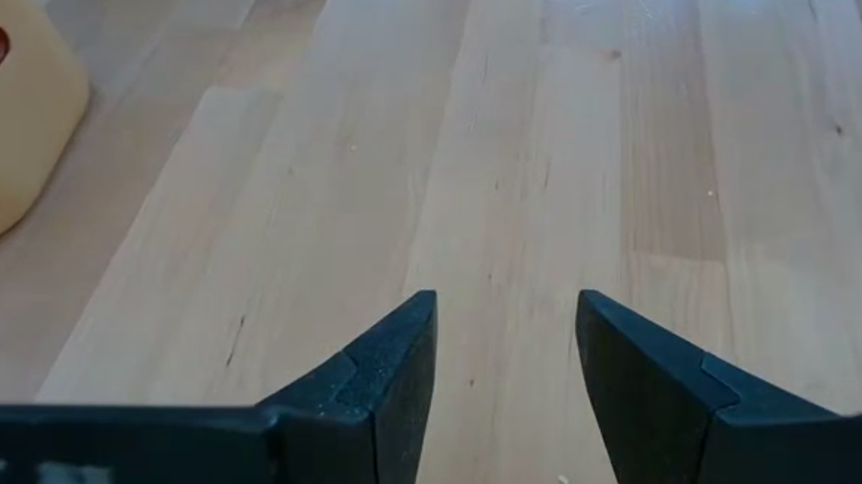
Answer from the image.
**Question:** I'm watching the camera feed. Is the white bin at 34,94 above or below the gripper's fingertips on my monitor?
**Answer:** Above.

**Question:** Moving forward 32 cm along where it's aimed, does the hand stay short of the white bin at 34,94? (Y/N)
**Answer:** N.

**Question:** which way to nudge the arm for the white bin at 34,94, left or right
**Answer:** Left.

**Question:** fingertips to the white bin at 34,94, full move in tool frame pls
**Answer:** Left: 21.8 cm, then up: 3.6 cm, then forward: 14.2 cm.

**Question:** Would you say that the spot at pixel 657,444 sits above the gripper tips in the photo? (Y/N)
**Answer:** N.

